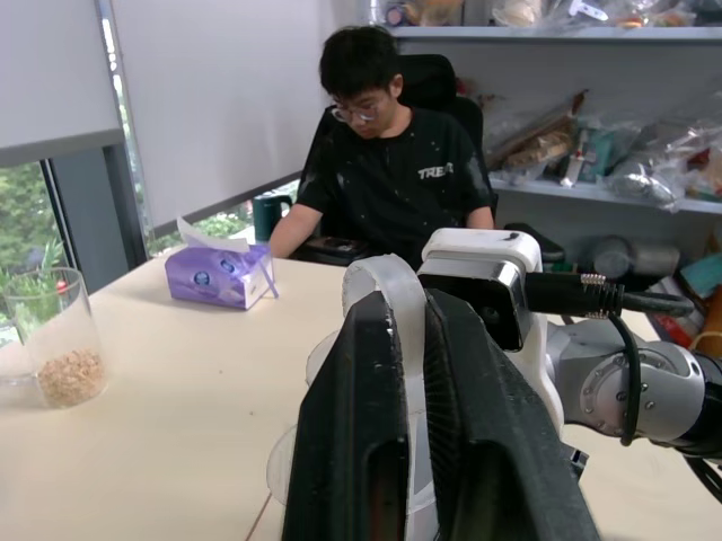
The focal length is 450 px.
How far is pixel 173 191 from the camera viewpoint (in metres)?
1.03

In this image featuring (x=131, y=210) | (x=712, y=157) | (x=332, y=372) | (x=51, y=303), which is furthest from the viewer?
(x=712, y=157)

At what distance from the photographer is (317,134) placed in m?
1.19

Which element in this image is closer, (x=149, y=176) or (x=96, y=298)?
(x=96, y=298)

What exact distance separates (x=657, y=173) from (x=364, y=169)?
0.83m

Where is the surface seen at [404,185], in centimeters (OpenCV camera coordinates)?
(10.7, -21.7, 108.5)

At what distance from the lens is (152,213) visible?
996mm

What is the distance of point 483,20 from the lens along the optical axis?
135.1 centimetres

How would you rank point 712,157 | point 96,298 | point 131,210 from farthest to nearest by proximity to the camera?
point 712,157 → point 131,210 → point 96,298

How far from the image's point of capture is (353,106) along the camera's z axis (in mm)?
993

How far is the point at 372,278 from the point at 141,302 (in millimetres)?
589

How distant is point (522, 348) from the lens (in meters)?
0.19

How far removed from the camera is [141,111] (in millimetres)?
917

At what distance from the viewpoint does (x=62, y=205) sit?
0.98 meters

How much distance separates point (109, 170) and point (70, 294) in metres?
0.63

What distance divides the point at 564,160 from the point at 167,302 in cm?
124.4

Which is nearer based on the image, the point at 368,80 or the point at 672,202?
the point at 368,80

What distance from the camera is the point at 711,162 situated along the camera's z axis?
1.20 metres

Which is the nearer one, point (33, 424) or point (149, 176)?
point (33, 424)

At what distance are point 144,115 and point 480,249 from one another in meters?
0.96

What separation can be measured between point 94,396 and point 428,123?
93.3 cm

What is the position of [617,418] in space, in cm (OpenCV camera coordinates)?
(14.3, 8.1, 24.5)

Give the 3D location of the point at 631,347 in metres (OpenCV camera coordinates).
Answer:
(0.144, 0.039, 0.234)
